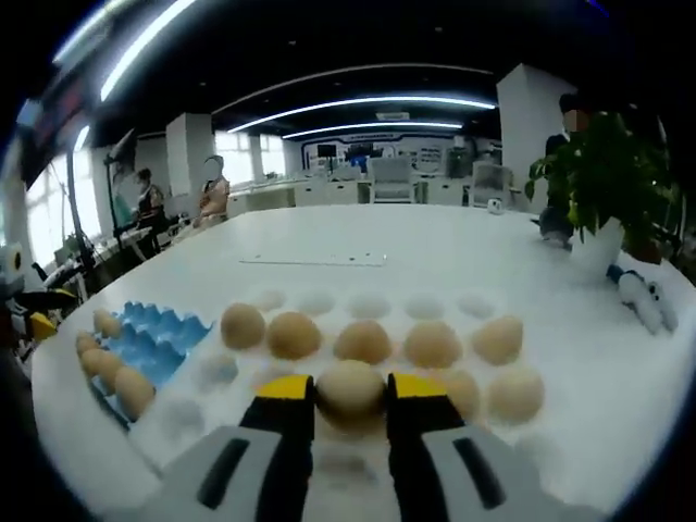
**Is the camera more than 0.2 metres away from the smooth tan egg seen at (350, 387)? Format: JSON**
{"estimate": false}

**Tell me how far into the scene the white moulded tray seen at (196, 408) sits, measured from the camera. I need it in m. Format: JSON**
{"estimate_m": 0.107}

**the depth at the surface at (396, 390)? I need it in m. Format: JSON**
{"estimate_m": 0.088}

**Please report the distance between the lens and the surface at (350, 208). I need it in m. Format: JSON**
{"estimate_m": 0.851}

**Say the depth of the surface at (500, 265). I need it in m. Format: JSON**
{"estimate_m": 0.328}

**Report the depth value at the surface at (179, 362). I need it in m. Format: JSON**
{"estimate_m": 0.155}

